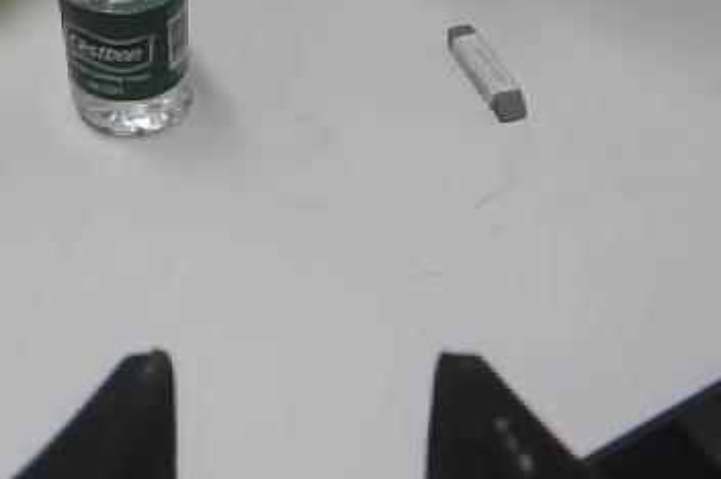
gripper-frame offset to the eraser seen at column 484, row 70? 101 mm right; 73 mm down; 400 mm forward
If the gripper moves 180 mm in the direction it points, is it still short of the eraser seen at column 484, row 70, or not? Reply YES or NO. YES
